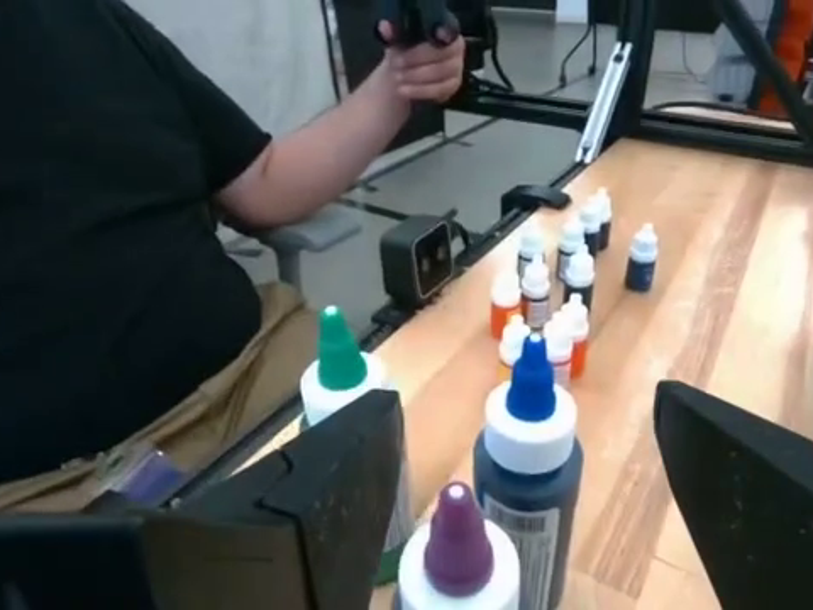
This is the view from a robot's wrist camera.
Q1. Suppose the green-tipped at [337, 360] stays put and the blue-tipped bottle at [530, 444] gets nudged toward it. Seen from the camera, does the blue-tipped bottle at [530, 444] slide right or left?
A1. Left.

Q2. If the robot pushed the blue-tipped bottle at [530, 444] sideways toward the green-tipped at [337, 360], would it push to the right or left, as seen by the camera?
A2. Left.

